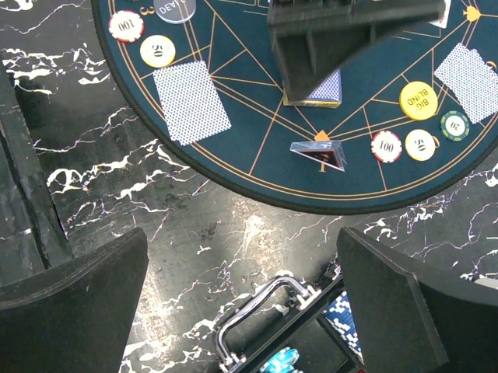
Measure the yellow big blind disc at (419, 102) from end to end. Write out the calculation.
Actual span ≈ 5.0 cm
Edge pixels: (419, 81), (419, 120)
Span in pixels = 120 − 81 = 39 px
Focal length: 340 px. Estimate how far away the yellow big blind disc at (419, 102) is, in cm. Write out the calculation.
Distance from the camera = focal length × actual span ÷ span in pixels = 340 × 5.0 ÷ 39 = 43.6 cm
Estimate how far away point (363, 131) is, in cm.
41.6
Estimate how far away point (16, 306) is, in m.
0.07
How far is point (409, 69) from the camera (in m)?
0.43
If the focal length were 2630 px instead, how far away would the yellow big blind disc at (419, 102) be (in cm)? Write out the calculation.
Distance from the camera = focal length × actual span ÷ span in pixels = 2630 × 5.0 ÷ 39 = 337.2 cm
